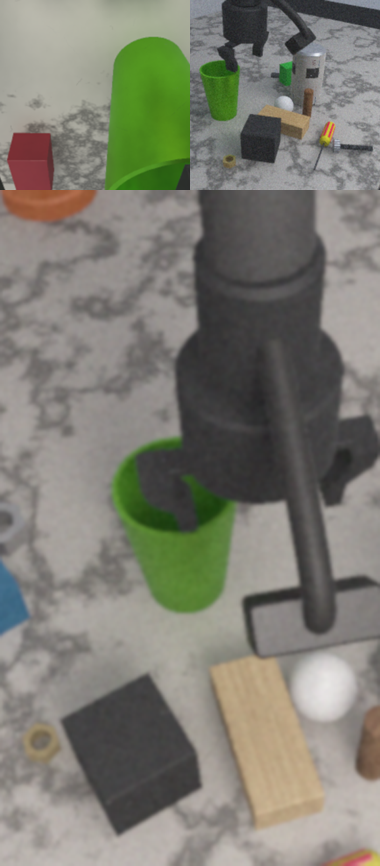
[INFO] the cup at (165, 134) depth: 12.0 centimeters
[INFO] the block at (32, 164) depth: 24.1 centimeters
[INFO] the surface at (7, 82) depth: 21.4 centimeters
